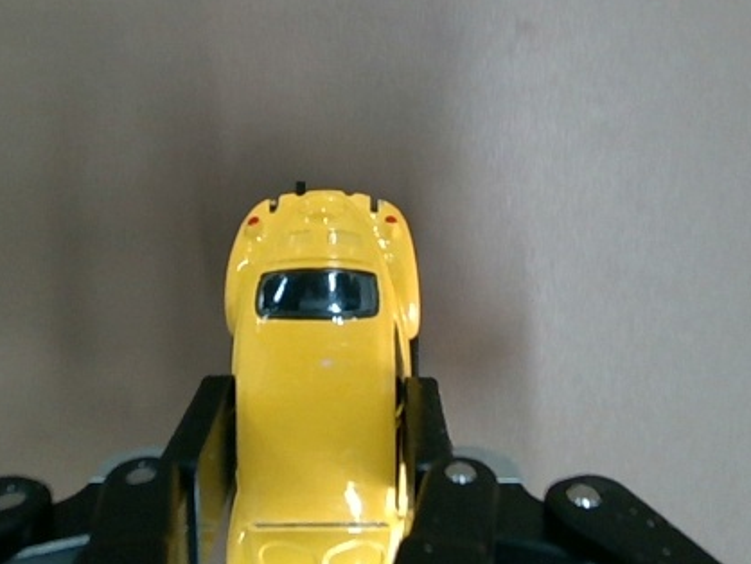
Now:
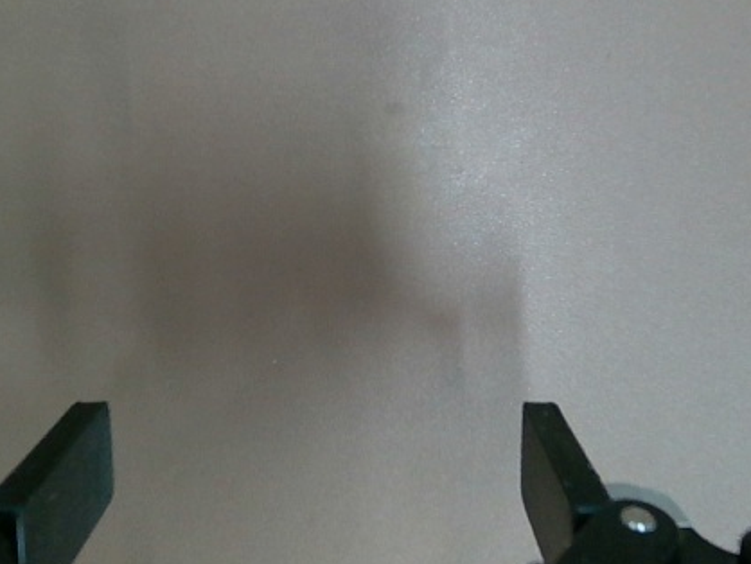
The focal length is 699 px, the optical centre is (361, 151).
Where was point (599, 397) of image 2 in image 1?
out of view
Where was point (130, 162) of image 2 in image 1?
[222, 85]
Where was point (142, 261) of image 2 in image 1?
[234, 198]
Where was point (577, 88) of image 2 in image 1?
[743, 11]
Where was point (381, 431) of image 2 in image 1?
[501, 401]
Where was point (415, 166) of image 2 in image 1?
[550, 97]
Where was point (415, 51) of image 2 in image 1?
out of view
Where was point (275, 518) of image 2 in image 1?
hidden
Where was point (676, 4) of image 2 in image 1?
out of view
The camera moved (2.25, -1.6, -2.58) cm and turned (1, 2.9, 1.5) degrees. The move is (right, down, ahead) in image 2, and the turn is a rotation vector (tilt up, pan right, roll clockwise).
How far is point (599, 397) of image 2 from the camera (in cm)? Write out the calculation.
In image 1: out of view, so can't triangulate
Depth by eye ≈ 20.5 cm
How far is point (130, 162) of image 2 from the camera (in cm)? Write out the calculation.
In image 1: (222, 85)
Lens distortion: small
Without the rotation = (222, 85) rotated by (-1, -2.9, -1.5) degrees = (184, 101)
Shift in y = 101 - 162 = -61 px
Pixels from centre = 101 - 151 = -50 px
Depth = (focal length · move down - pixels from centre · move ahead) / shift = (699 · (-1.6) - (-50) · (-2.58)) / (-61) = (-1118.4 - 129) / (-61) = -1247.4 / (-61) = 20.4 cm
